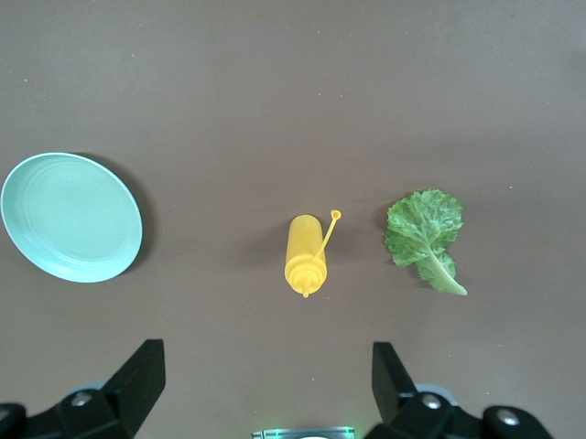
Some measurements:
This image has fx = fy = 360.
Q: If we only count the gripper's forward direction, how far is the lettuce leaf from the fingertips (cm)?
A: 33.6 centimetres.
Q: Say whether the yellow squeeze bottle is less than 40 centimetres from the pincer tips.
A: Yes.
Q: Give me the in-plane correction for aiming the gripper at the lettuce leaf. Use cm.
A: Right 19.6 centimetres, up 1.6 centimetres.
